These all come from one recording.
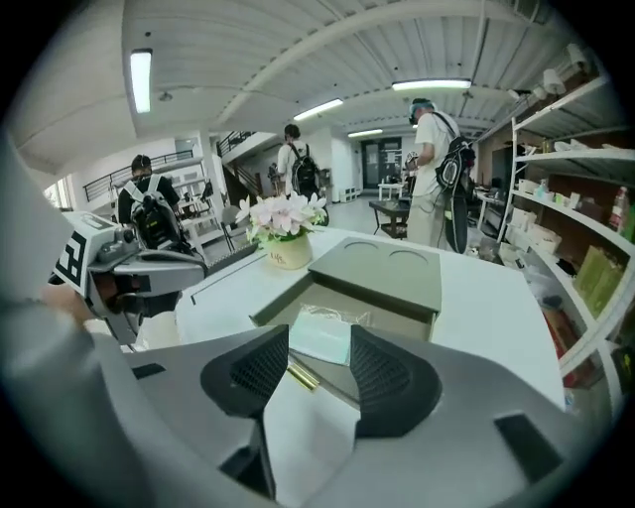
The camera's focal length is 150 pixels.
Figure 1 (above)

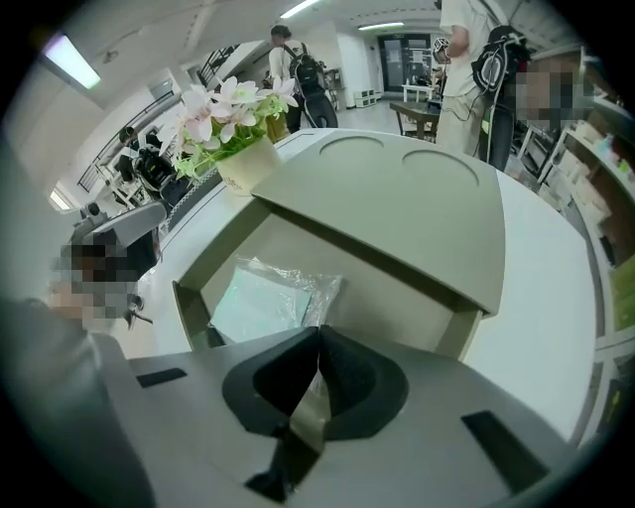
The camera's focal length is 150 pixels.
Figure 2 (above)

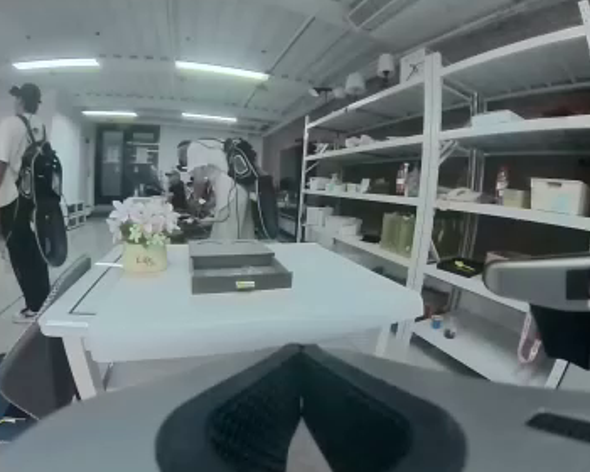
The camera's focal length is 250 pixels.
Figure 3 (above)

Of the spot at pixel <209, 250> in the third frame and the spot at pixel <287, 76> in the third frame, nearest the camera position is the spot at pixel <209, 250> in the third frame.
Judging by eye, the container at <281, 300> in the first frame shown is 0.25 m from the camera.
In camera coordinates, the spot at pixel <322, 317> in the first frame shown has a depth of 0.24 m.
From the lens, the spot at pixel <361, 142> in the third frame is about 2.19 m away.
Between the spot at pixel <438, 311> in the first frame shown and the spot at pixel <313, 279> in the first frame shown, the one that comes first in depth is the spot at pixel <438, 311> in the first frame shown.
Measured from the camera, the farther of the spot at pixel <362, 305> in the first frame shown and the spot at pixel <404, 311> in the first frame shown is the spot at pixel <362, 305> in the first frame shown.
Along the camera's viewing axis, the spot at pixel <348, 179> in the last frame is 3.10 m out.
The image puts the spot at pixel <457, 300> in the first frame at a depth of 0.22 m.
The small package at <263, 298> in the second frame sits 0.13 m from the camera.
